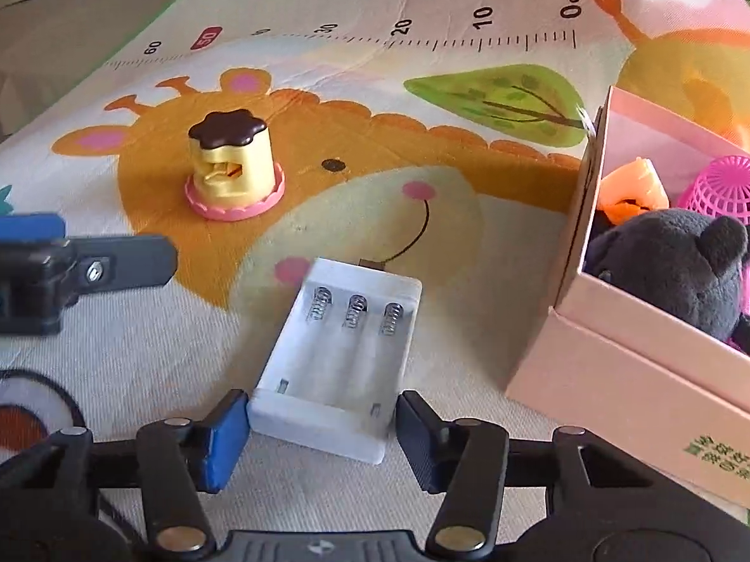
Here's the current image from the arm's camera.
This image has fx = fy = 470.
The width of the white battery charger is 1.6 in.
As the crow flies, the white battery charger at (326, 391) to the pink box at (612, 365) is 3.7 in.
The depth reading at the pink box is 5.2 in.
